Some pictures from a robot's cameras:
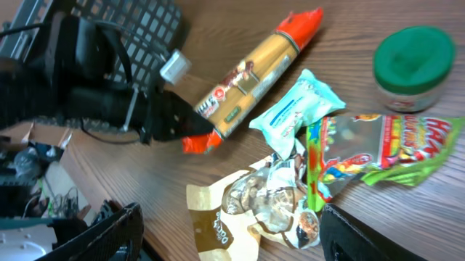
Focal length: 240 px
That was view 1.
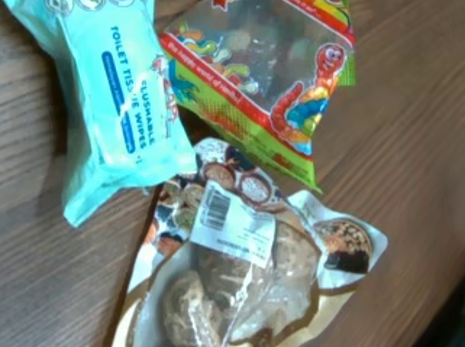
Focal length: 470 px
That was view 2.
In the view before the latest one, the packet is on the right.
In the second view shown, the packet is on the left.
